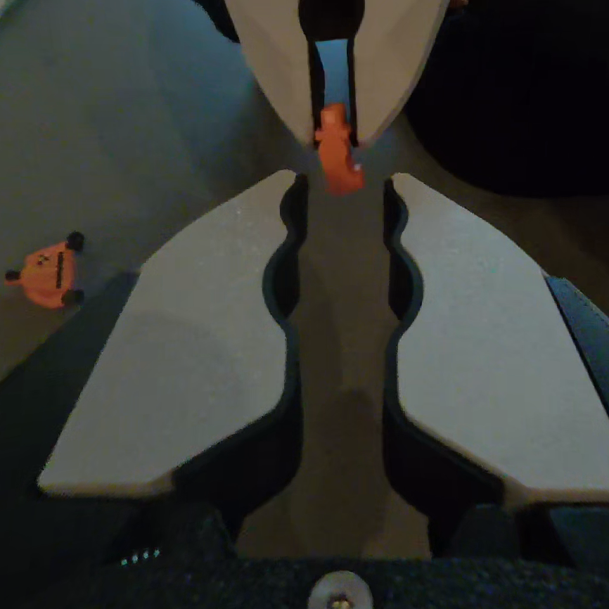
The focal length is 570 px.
Less than 200 mm from the camera: is that where the spot at pixel (x=492, y=505) is?
=> yes
The spot at pixel (x=404, y=479) — depth?
=> I'd say 78 mm.
distance camera the spot at pixel (x=119, y=57)
=> About 241 mm.
Report the point-to-point distance between the spot at pixel (x=431, y=431) and the spot at pixel (x=119, y=57).
=> ~231 mm
